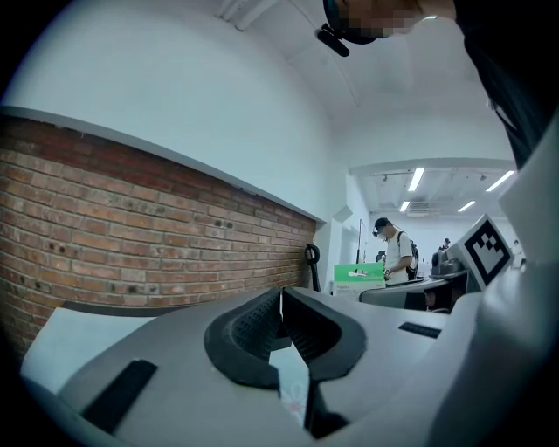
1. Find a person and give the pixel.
[397, 254]
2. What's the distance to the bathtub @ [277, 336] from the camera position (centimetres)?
not found
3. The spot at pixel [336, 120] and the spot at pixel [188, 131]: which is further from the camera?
spot at pixel [336, 120]
